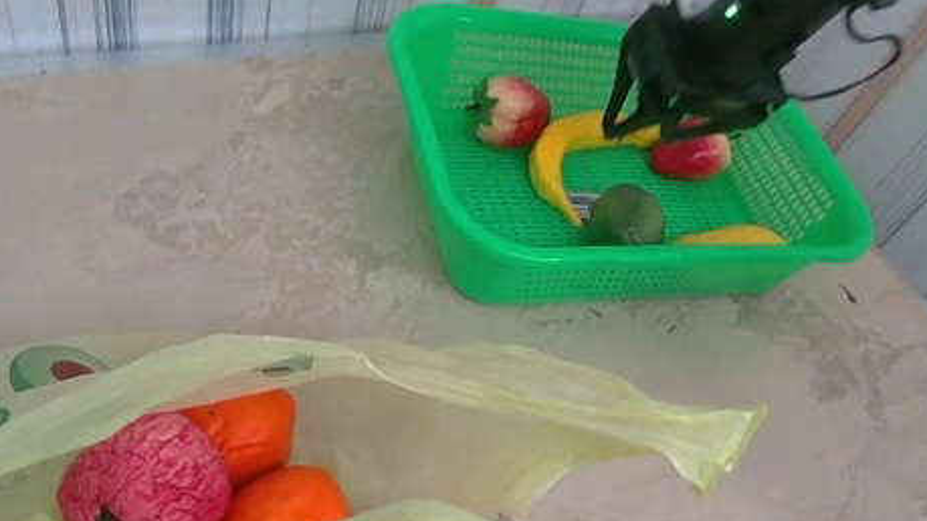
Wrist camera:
How far is the green basket near (511, 249) from where the picture was taken? Give it in centimetres. Leave out the unit.
49.0
How far is the strawberry near (511, 108) from where the picture was taken? Give it in centimetres. Leave out the unit.
64.3
How far is the yellow banana near (578, 132) from where the picture was taken? Give it in centimetres. Leave out the unit.
68.6
Not the length, the width: how wide is the strawberry near (511, 108)? Give it in centimetres. Leave out the unit.
6.6
